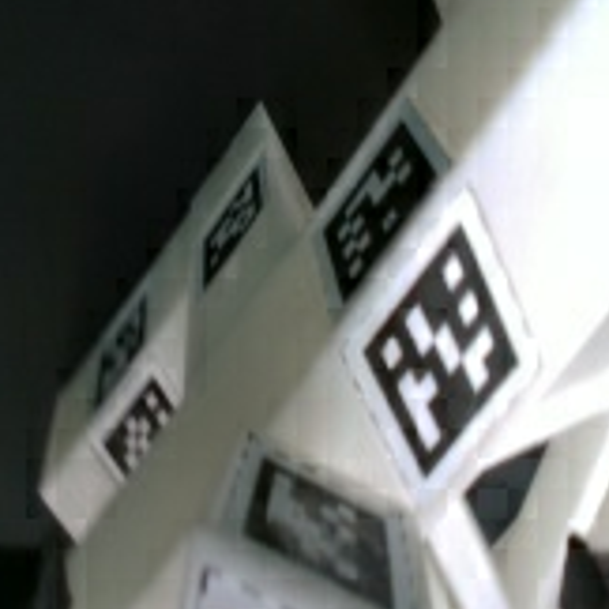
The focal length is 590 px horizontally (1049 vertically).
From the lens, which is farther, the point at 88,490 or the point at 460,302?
the point at 88,490

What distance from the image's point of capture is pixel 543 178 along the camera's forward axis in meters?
0.10

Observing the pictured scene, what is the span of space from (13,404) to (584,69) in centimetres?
18.3

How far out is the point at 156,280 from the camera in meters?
0.19

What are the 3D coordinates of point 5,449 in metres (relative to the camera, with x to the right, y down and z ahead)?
(-0.105, 0.029, 0.205)

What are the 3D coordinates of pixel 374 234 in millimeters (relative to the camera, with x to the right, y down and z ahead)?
(12, -7, 105)

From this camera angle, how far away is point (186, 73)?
184mm

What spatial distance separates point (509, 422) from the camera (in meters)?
0.11

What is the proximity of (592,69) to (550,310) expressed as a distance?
0.02m

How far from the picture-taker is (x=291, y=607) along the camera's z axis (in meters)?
0.07

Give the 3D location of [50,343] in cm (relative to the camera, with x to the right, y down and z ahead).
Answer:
(-8.6, 0.8, 19.8)

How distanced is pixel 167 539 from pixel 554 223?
0.07 metres

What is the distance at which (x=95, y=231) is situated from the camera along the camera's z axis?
0.19m

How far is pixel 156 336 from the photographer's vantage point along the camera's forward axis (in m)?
0.17

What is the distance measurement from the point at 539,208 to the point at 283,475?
4.8 centimetres

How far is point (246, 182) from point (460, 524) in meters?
0.08

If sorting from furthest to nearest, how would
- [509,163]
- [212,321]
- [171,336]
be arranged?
[171,336], [212,321], [509,163]

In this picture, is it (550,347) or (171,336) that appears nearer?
(550,347)

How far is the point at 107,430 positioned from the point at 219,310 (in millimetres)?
53

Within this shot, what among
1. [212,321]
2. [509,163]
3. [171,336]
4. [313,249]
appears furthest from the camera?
[171,336]

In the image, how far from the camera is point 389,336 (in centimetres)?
10.0

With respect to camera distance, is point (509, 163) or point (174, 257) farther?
point (174, 257)

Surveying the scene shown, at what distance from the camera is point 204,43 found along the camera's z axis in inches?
7.19
